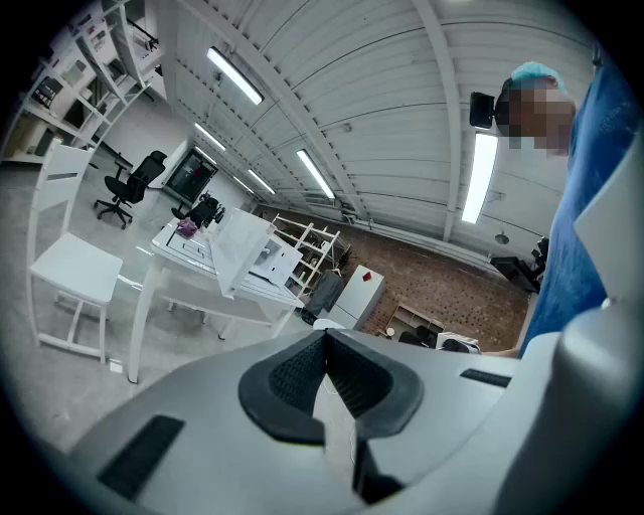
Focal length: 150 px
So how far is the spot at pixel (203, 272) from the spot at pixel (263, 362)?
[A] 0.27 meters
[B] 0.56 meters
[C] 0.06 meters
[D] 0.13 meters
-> B
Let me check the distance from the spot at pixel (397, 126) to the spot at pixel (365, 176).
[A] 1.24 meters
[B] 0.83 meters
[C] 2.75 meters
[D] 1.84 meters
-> A
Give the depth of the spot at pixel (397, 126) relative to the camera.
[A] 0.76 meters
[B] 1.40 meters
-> B
